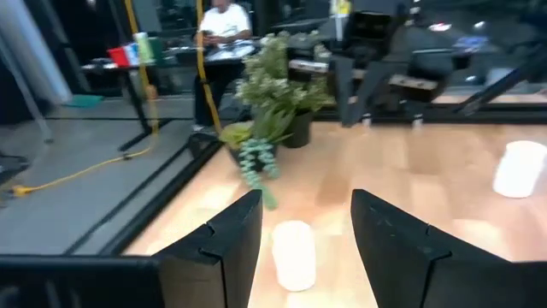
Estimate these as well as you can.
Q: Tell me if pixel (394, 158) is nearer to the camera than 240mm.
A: no
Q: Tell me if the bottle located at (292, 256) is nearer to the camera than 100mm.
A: no
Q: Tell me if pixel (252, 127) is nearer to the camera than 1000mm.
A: yes
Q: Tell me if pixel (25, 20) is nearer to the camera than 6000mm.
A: yes
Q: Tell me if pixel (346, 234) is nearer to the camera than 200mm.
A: no
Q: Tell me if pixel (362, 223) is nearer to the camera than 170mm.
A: yes
